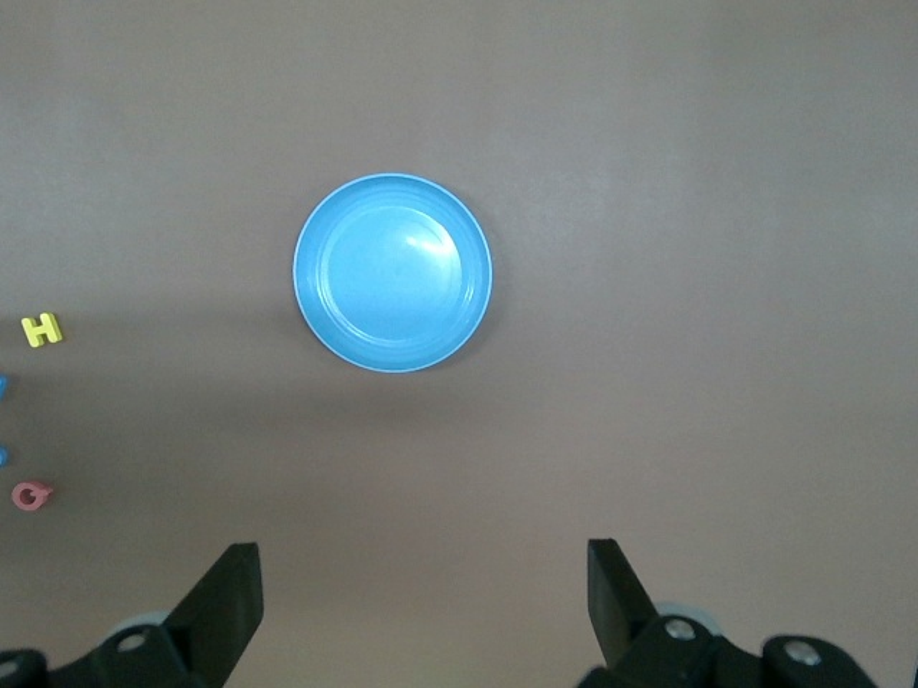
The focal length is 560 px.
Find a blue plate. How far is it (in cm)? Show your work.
Location: (390, 274)
Edges: (293, 273), (492, 273)
Apparent size = 492 - 293 = 199 px
Physical size ~ 19.8 cm
Distance from the camera = focal length * physical size / apparent size = 560 * 19.8 / 199 = 55.7 cm
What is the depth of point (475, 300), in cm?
56.6
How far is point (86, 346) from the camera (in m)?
0.583
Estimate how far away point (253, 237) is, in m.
0.569
